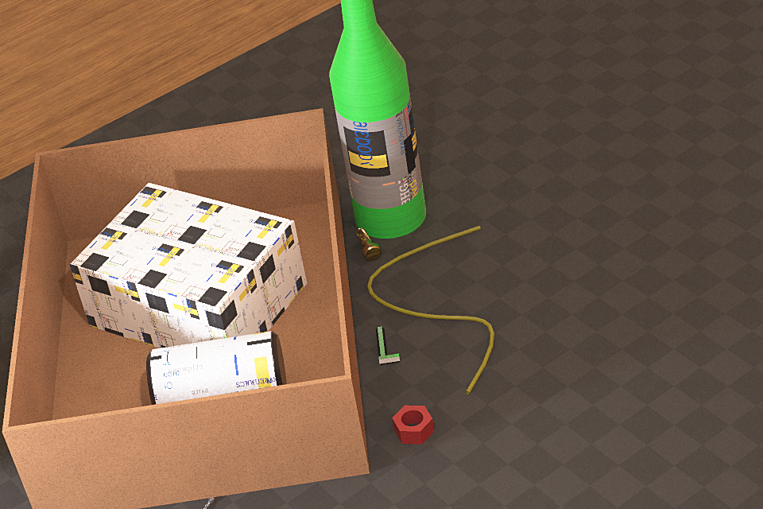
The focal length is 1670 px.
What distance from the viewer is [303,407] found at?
1427 mm

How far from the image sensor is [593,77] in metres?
1.903

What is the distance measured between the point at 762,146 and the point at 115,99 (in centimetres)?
187.5

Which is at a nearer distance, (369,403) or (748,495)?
(748,495)

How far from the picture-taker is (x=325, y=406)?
142.9 centimetres

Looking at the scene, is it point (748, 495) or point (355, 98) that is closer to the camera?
point (748, 495)

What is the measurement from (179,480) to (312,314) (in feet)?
0.834

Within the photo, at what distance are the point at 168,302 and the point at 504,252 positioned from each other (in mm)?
348

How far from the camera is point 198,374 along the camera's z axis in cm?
152.3

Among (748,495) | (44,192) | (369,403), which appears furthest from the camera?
(44,192)

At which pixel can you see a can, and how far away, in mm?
(214, 367), 1524 mm

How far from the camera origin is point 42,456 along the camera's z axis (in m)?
1.437

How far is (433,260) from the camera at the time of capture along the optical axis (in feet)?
5.565

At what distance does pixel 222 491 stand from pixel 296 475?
0.222 ft

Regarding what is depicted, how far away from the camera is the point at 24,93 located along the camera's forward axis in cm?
343.7

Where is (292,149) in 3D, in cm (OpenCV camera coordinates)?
(-9.3, -10.9, 174.0)

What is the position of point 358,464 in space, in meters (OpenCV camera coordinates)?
(-0.020, 0.186, 1.478)

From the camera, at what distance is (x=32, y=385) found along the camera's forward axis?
5.020ft
